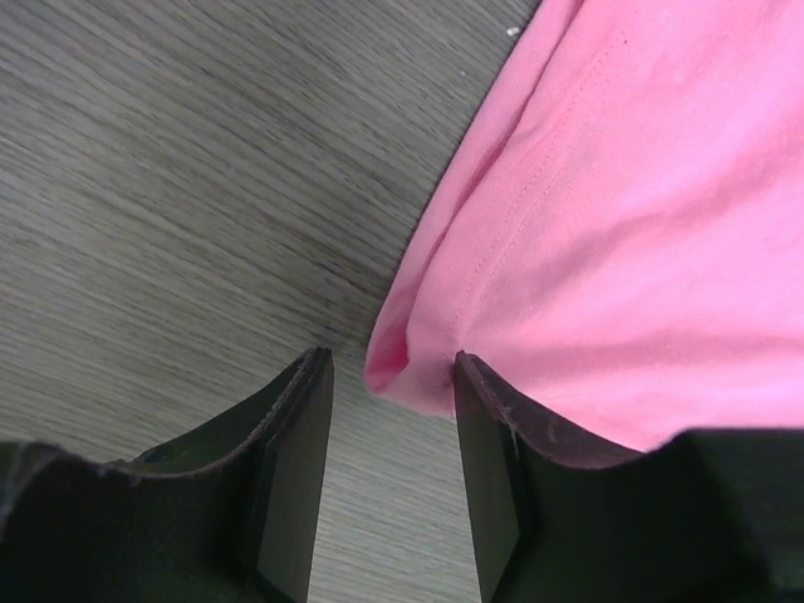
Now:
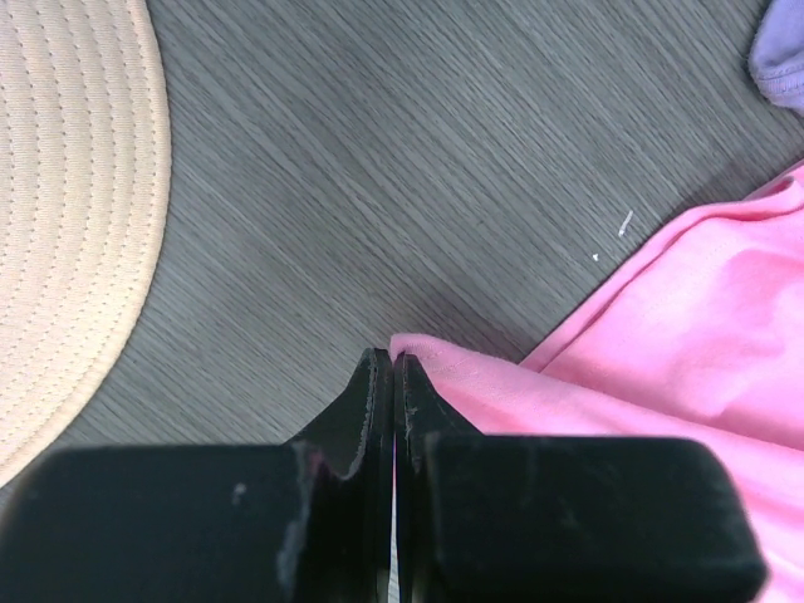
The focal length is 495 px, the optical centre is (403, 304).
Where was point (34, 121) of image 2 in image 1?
out of view
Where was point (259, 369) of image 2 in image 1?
out of view
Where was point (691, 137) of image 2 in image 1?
out of view
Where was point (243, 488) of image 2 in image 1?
on the gripper
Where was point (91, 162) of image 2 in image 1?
out of view
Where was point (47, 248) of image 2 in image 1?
out of view
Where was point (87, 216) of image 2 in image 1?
out of view
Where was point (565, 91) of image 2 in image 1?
out of view
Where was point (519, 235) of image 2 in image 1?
out of view
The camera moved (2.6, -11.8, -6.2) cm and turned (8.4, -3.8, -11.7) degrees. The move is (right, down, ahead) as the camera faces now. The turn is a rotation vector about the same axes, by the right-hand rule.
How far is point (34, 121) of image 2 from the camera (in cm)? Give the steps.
In image 1: out of view, so can't triangulate
Depth ≈ 15.1 cm
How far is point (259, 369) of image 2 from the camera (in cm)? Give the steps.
In image 1: out of view, so can't triangulate
Depth ≈ 19.1 cm
